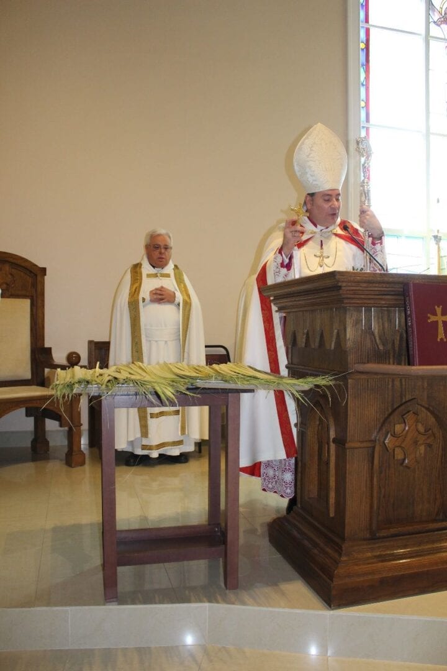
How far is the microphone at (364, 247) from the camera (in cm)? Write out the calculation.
Opposite edges: (342, 224), (385, 271)
Physical span across the line of sight ≈ 26.9 cm
Span in pixels = √((385 − 342)² + (271 − 224)²) = 64 px
Focal length ≈ 550 px
Distance = focal length × physical span / span in pixels = 550 × 26.9 / 64 = 231.2 cm
